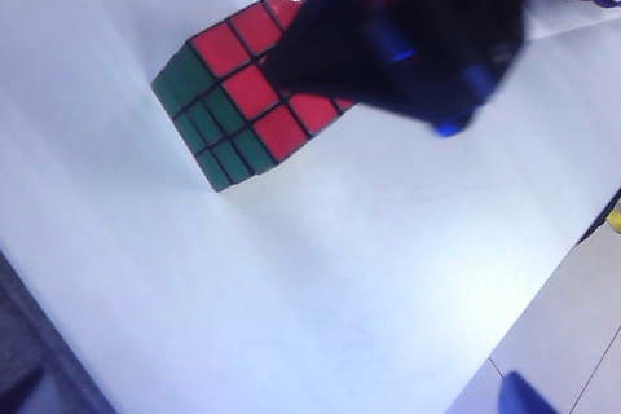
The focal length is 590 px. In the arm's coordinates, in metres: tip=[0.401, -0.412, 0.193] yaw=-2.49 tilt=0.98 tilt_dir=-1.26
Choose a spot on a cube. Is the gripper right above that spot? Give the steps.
Cube: at (241, 126)
Where the gripper would land: (119, 379)
Offset right in the picture ≈ 0.022 m
Offset up in the picture ≈ 0.089 m
Picture right, in the arm's axes = (cos(yaw), sin(yaw)) = (cos(-2.49), sin(-2.49)) = (-0.795, -0.606)
Picture up, in the arm's axes = (-sin(yaw), cos(yaw)) = (0.606, -0.795)
Move = offset right × picture right + offset up × picture up = 0.022 × (-0.795, -0.606) + 0.089 × (0.606, -0.795) = (0.036, -0.084) m
Goal = tip + move = (0.401, -0.412) + (0.036, -0.084) = (0.437, -0.496) m
Distance to move = √(0.036² + (-0.084)²) = 0.091 m
Lined up (within 0.02 m)? 0.091 ≥ 0.02, so no
